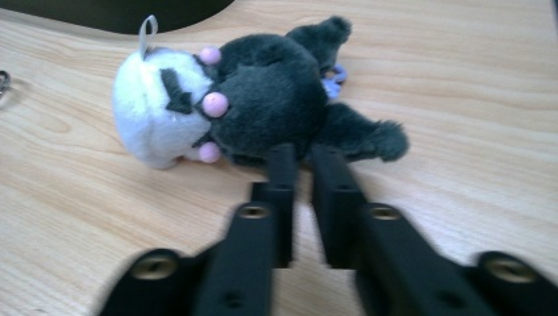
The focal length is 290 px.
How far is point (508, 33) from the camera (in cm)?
19.9
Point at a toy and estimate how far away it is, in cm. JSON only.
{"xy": [238, 102], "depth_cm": 12.4}
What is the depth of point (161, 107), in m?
0.12
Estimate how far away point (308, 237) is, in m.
0.13
